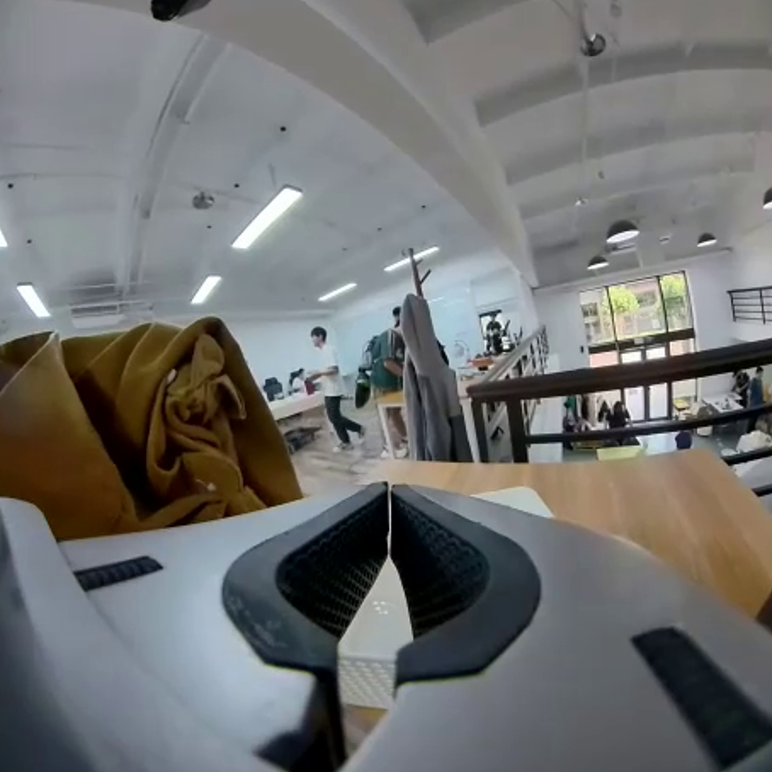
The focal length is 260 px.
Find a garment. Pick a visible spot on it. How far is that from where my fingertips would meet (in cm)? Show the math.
Where the fingertips would meet: pixel (373, 479), depth: about 10.7 cm
Garment: pixel (434, 414), depth: about 120.6 cm
Forward = object depth - fingertip depth = 120.6 - 10.7 = 109.9 cm
Right of the fingertips: about 22.6 cm
Down from the fingertips: about 21.3 cm
Total distance = sqrt(forward^2 + right^2 + down^2) = sqrt(109.9^2 + 22.6^2 + 21.3^2) = 114.2 cm
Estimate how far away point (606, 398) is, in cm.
563.7
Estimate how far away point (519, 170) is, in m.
3.303
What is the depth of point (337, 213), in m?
3.884
